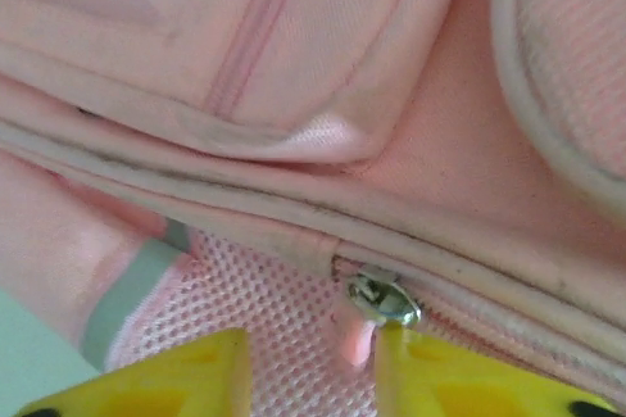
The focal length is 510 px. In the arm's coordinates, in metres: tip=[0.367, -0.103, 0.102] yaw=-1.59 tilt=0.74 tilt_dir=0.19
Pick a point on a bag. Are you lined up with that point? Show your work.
Bag: pixel (427, 181)
Going straight down, the gripper lands at: (330, 347)
Offset right in the image ≈ 0.023 m
Offset up in the image ≈ 0.034 m
Image right, in the arm's axes = (cos(yaw), sin(yaw)) = (cos(-1.59), sin(-1.59)) = (-0.019, -1.000)
Image up, in the arm's axes = (-sin(yaw), cos(yaw)) = (1.000, -0.019)
Move = offset right × image right + offset up × image up = 0.023 × (-0.019, -1.000) + 0.034 × (1.000, -0.019) = (0.034, -0.024) m
Goal = tip + move = (0.367, -0.103) + (0.034, -0.024) = (0.401, -0.127) m
Distance to move = √(0.034² + (-0.024)²) = 0.042 m
Lined up (within 0.02 m)? 0.042 ≥ 0.02, so no
